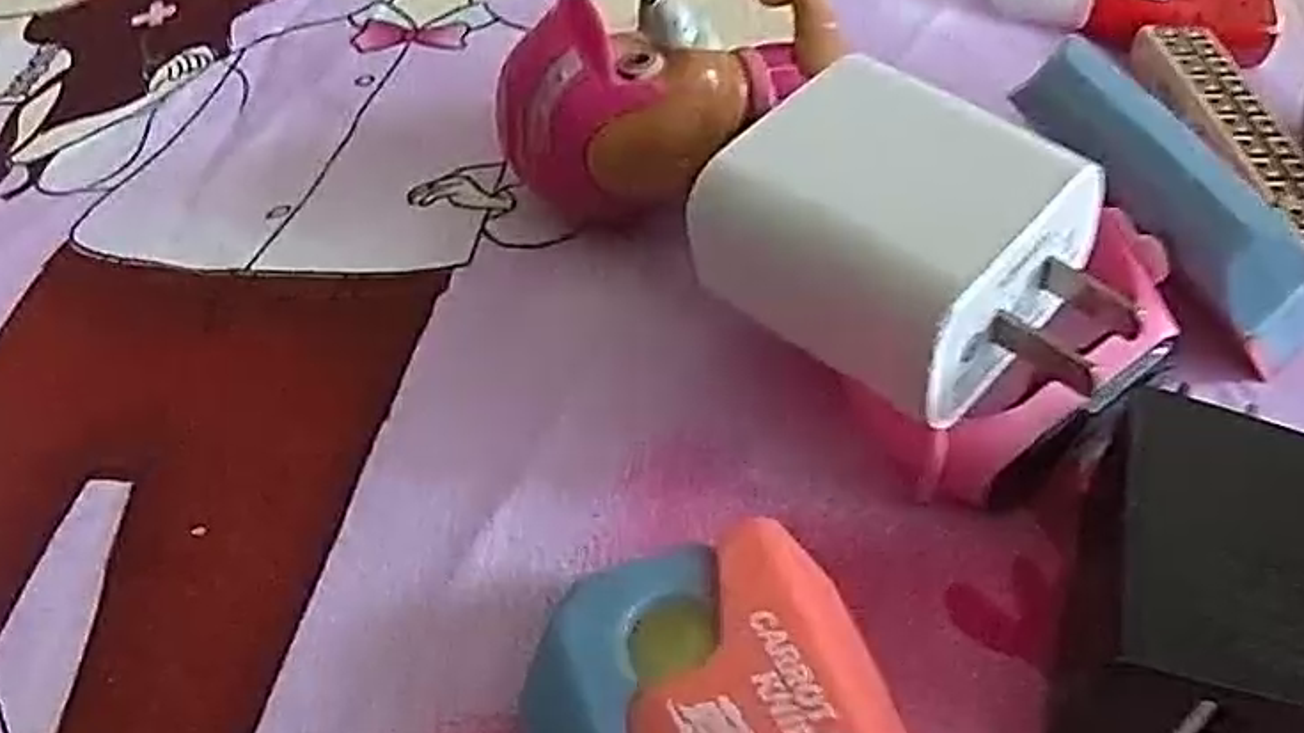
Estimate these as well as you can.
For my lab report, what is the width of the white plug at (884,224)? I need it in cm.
5.1 cm
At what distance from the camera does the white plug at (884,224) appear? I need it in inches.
5.2 in
